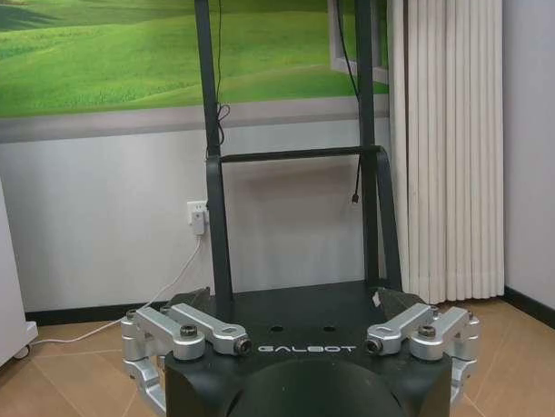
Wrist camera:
- What's the range from the camera to the spot at (74, 354)?
- 1.116 m
- need distance the spot at (417, 172) to the spot at (389, 197)
- 0.189 m
- Depth to the spot at (106, 259), please.
- 1.325 m
- If I'm looking through this camera, how far away is the spot at (298, 144)?
- 1.312 m
- depth of the spot at (288, 58)
- 1.266 m
- Please compute the straight-line distance between the spot at (391, 60) and the spot at (298, 144).
- 0.418 m
